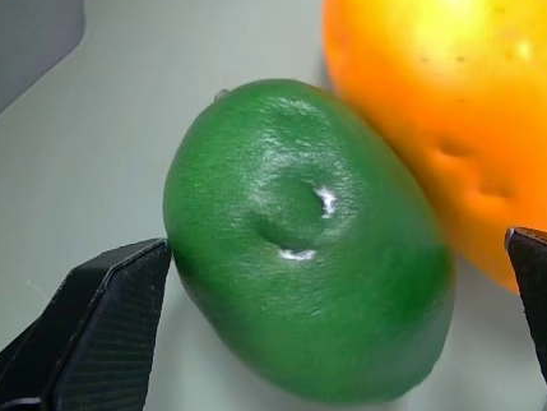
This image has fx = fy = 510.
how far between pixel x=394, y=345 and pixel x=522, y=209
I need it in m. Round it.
About 0.04 meters
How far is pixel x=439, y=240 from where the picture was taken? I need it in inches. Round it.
About 4 inches
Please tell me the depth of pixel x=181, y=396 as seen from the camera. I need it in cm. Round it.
About 12 centimeters
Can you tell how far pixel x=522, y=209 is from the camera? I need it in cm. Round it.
About 11 centimeters
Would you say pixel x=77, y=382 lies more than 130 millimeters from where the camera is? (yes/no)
No
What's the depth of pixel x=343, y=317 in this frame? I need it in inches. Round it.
About 3 inches
